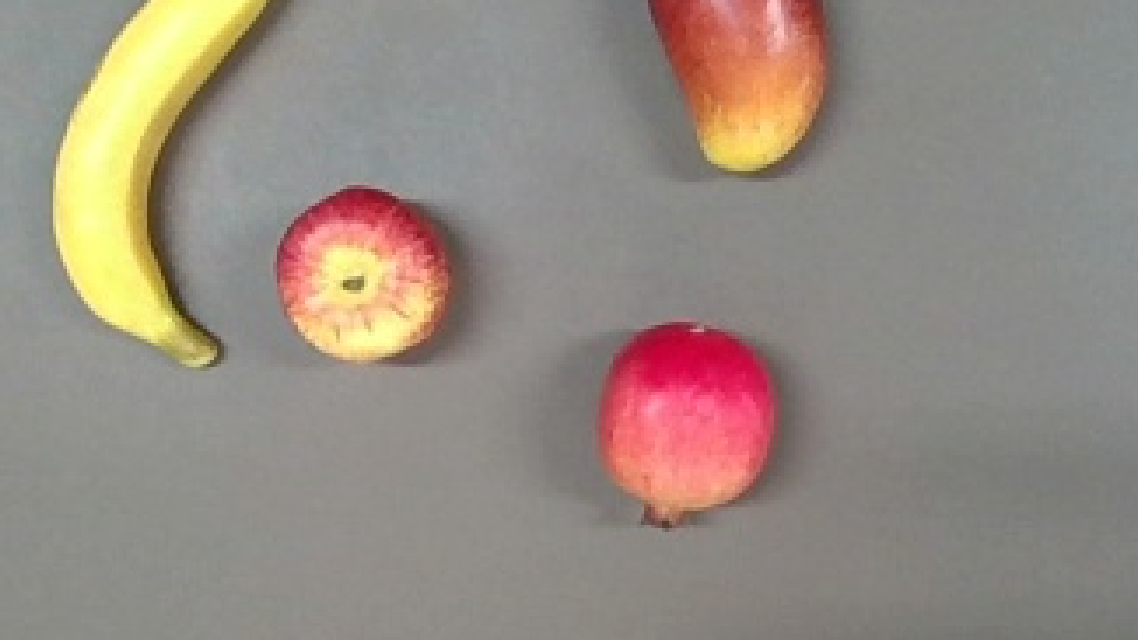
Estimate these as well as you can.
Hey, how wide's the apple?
7.2 centimetres, roughly.
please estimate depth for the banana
Looks like 59.0 centimetres.
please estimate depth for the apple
It's roughly 55.9 centimetres from the lens.
